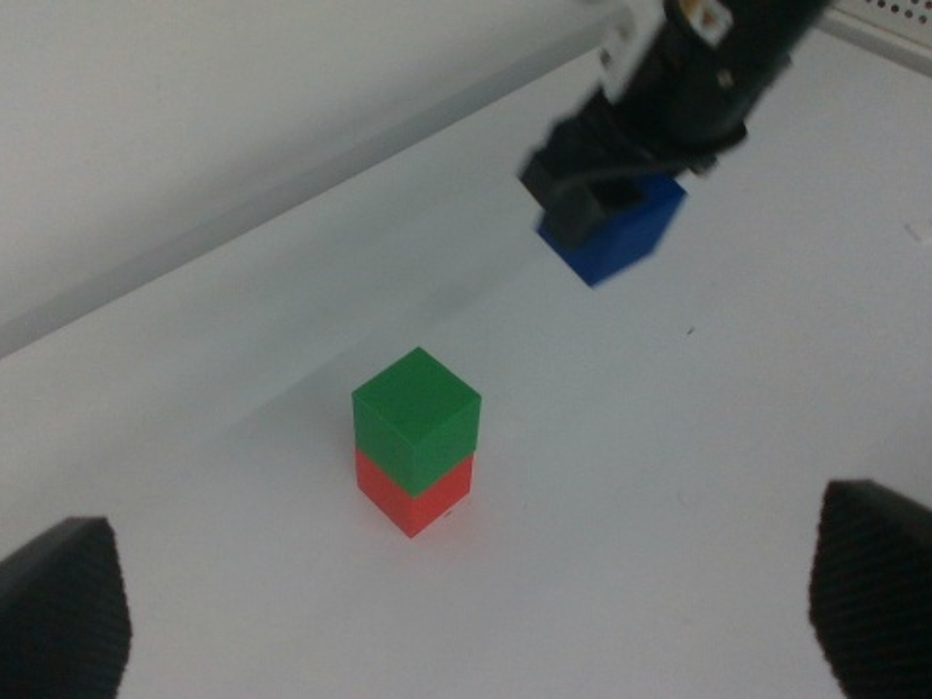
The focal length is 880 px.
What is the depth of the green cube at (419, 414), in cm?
49.2
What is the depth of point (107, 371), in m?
0.595
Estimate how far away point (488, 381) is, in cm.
58.9
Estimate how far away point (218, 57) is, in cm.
63.4
